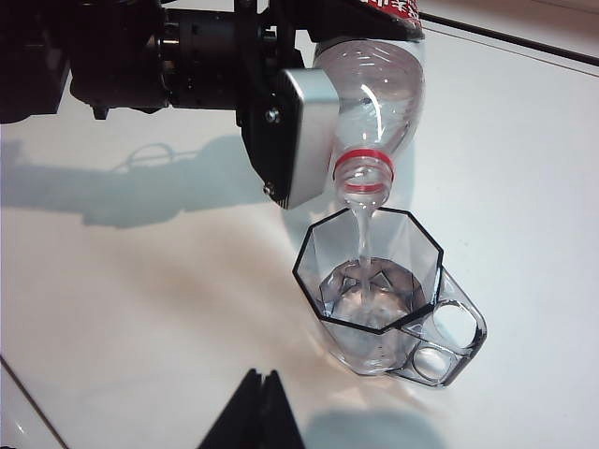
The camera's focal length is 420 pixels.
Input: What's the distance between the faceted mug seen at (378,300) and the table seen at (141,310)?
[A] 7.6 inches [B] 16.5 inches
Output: [A] 7.6 inches
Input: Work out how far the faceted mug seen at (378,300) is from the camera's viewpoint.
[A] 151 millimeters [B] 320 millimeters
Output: [B] 320 millimeters
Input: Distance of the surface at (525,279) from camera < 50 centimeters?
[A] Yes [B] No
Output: [A] Yes
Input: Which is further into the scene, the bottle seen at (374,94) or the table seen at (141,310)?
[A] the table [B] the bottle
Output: [A] the table
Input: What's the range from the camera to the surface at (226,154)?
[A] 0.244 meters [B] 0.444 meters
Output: [B] 0.444 meters
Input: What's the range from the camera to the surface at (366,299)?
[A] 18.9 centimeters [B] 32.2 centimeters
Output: [B] 32.2 centimeters
